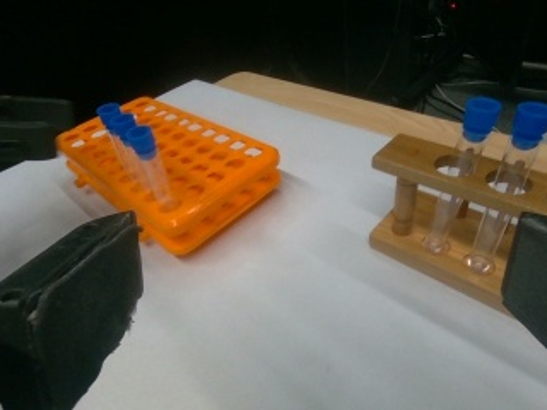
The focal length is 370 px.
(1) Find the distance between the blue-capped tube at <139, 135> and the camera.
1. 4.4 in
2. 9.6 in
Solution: 2
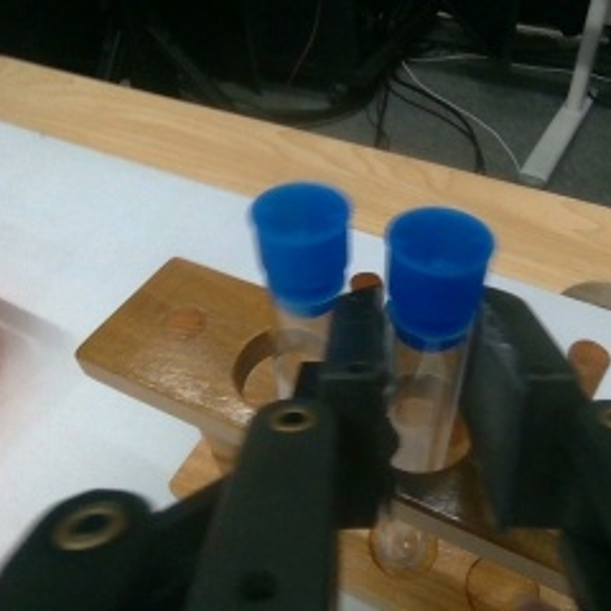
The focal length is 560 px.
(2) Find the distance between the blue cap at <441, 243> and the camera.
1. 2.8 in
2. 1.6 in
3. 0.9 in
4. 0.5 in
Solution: 1
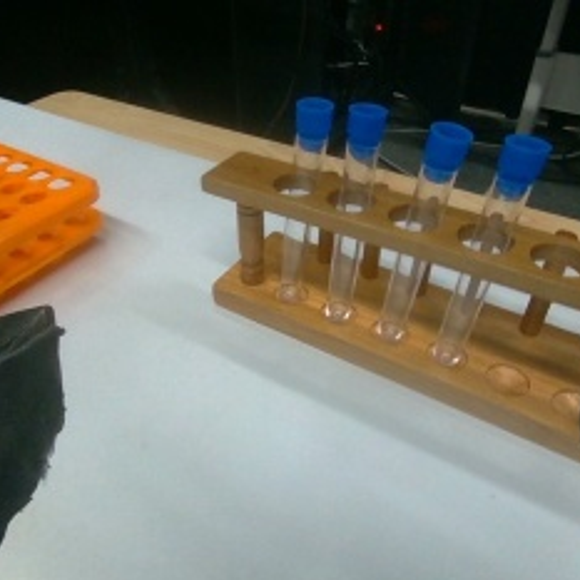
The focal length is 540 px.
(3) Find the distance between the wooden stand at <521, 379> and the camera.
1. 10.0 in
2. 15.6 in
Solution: 1
